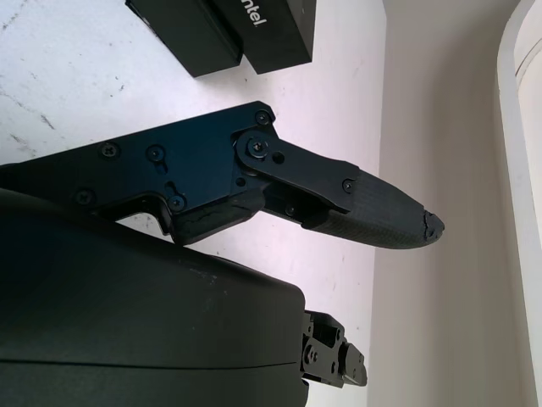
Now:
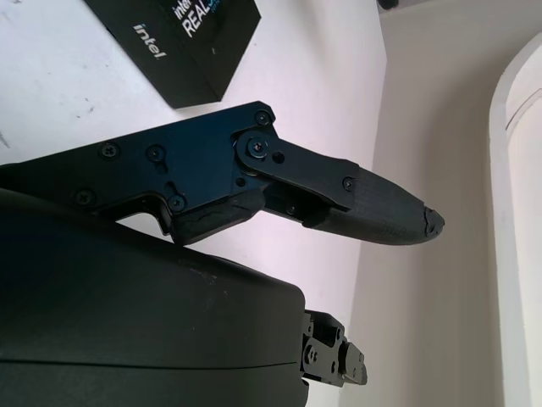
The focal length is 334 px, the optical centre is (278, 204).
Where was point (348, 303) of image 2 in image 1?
[368, 265]
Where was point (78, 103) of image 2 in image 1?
[109, 82]
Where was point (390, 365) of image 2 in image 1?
[413, 320]
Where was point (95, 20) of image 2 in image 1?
out of view
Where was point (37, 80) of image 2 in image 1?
[70, 62]
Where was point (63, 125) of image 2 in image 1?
[98, 104]
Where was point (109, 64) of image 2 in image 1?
[132, 41]
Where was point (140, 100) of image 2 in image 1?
[163, 75]
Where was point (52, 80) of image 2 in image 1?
[83, 61]
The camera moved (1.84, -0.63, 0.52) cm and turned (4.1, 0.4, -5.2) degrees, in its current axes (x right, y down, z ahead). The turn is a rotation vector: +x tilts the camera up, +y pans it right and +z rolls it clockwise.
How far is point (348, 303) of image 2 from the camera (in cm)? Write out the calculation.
In image 1: (368, 265)
Lens distortion: small
Without the rotation = (368, 265) rotated by (-4.1, -0.4, 5.2) degrees = (360, 298)
Parallax in x = 360 − 348 = 12 px
Pixels from centre = 360 − 278 = 82 px
Depth = (focal length × move right − pixels from centre × move ahead) / parallax = (334 × 1.84 − 82 × 0.52) / 12 = (614.56 − 42.64) / 12 = 571.92 / 12 = 47.7 cm
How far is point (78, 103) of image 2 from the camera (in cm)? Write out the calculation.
In image 1: (109, 82)
Lens distortion: small
Without the rotation = (109, 82) rotated by (-4.1, -0.4, 5.2) degrees = (121, 94)
Parallax in x = 121 − 78 = 43 px
Pixels from centre = 121 − 278 = -157 px
Depth = (focal length × move right − pixels from centre × move ahead) / parallax = (334 × 1.84 − (-157) × 0.52) / 43 = (614.56 − (-81.64)) / 43 = 696.2 / 43 = 16.2 cm
